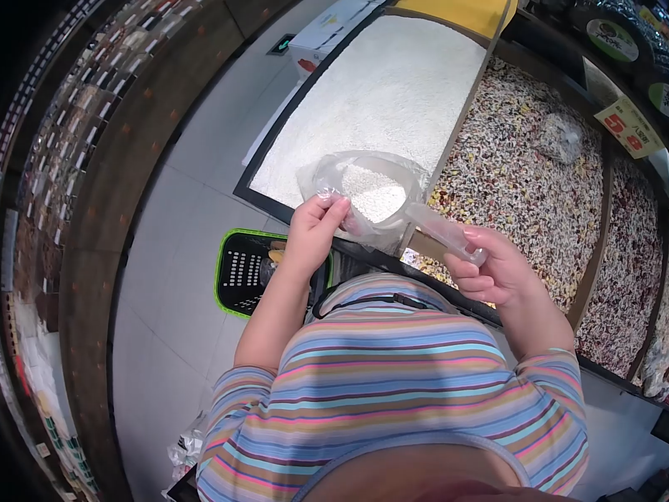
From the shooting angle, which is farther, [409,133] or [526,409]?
[409,133]

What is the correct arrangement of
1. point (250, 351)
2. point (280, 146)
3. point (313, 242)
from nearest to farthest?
point (313, 242) < point (250, 351) < point (280, 146)

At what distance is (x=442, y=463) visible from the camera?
0.408 feet

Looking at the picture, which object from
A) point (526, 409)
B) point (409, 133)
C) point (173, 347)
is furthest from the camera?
point (173, 347)

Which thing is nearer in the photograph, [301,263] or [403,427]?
[403,427]

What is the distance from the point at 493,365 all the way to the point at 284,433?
0.725 feet

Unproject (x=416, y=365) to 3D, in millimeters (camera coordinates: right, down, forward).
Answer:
(77, 110, 222)

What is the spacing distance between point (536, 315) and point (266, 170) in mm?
599

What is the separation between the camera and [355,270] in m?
1.32

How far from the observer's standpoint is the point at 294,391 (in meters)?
0.21

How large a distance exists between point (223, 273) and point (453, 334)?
3.453 ft

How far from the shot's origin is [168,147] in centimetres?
147.9

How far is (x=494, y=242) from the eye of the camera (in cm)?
21.7

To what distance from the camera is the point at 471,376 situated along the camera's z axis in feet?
0.66

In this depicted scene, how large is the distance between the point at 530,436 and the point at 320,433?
17.7 cm

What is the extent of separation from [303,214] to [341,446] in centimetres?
24.3

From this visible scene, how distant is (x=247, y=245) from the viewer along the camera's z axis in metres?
1.20

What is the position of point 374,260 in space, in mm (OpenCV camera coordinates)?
(83, 19, 535)

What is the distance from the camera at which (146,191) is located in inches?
60.39

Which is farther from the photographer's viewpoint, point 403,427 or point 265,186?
point 265,186

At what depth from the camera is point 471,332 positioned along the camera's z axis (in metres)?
0.25

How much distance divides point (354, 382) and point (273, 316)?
151 mm

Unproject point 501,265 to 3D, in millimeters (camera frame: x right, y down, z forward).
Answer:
(168, 13, 221)
